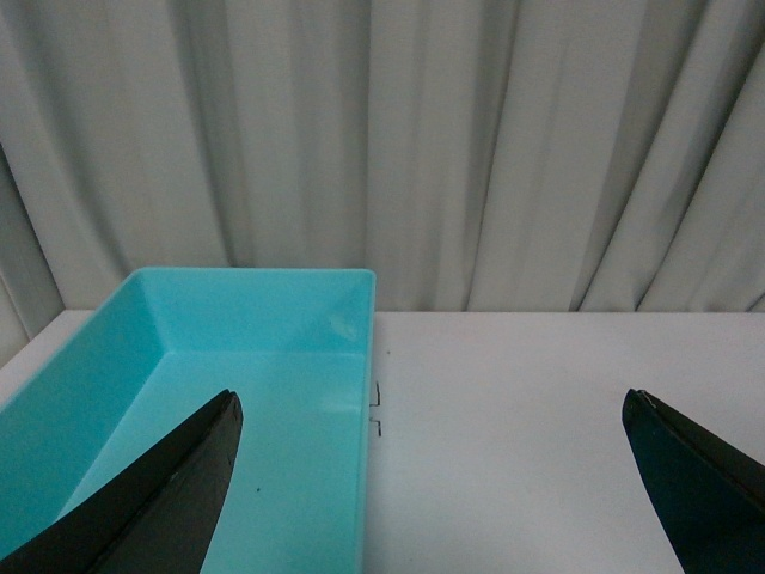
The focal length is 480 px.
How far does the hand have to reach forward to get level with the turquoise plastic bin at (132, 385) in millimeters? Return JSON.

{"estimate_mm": 274}

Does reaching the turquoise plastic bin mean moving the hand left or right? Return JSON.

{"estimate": "left"}

